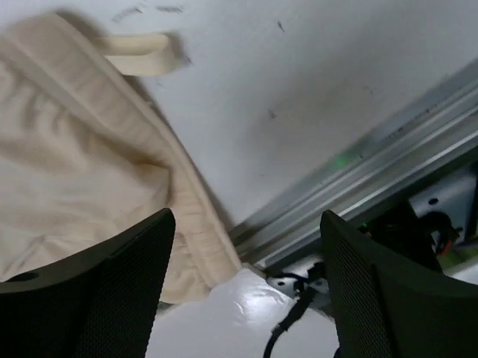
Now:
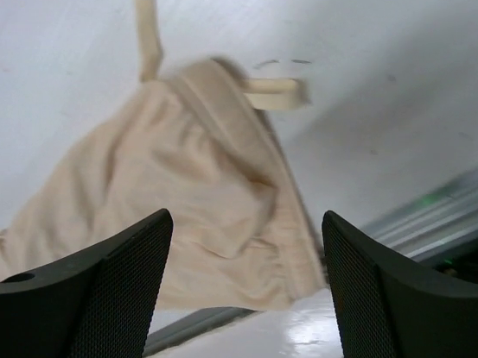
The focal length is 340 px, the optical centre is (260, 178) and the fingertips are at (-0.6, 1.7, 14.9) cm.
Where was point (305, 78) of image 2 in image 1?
[177, 30]
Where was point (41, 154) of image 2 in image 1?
out of view
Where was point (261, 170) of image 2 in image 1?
[146, 149]
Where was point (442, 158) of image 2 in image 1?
[349, 115]
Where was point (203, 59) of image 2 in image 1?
[41, 12]
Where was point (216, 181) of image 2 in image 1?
[87, 169]
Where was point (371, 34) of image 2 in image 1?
out of view
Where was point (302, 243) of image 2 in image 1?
[211, 228]
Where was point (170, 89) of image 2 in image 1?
out of view
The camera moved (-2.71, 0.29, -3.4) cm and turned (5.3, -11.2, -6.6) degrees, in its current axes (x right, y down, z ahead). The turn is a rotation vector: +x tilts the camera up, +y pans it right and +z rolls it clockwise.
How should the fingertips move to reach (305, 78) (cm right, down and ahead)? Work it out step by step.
Match in image 1: (177, 30)
Lens distortion: small
Without the rotation = (177, 30) rotated by (-5.3, 11.2, 6.6) degrees = (261, 65)
Shift in x = 261 - 305 = -44 px
Pixels from centre = 261 - 260 = 1 px
Depth = (focal length * move right - pixels from centre * move ahead) / shift = (340 * (-2.71) - 1 * (-3.4)) / (-44) = (-921.4 - (-3.4)) / (-44) = -918 / (-44) = 20.9 cm
Right of the camera = (x - centre x) * depth / focal length = (305 - 260) * 20.9 / 340 = 2.8 cm
Down from the camera = (y - centre y) * depth / focal length = (78 - 178) * 20.9 / 340 = -6.1 cm
From the fingertips = (right, down, depth) - fingertips = (2.8, -6.1, 20.9) - (-0.6, 1.7, 14.9) = (3.4, -7.8, 6.0) cm
Between the fingers? no
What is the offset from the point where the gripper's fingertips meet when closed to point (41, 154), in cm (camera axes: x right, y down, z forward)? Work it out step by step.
Match in image 1: out of view, so can't triangulate
Estimated depth: about 29.5 cm
Right of the camera: about -19.3 cm
Down from the camera: about -2.1 cm
From the fingertips = (right, down, depth) - fingertips = (-19.3, -2.1, 29.5) - (-0.6, 1.7, 14.9) = (-18.7, -3.8, 14.6) cm
Between the fingers? no
